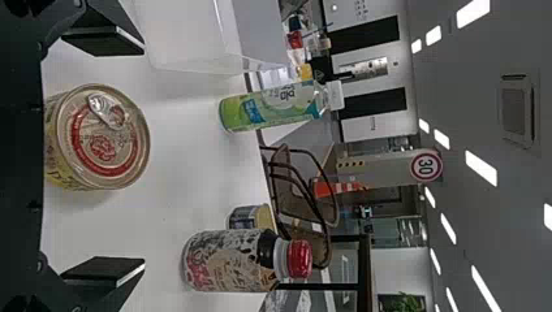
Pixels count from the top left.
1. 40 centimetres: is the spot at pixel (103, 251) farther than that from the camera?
no
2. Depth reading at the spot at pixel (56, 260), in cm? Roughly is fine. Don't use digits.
eighteen centimetres
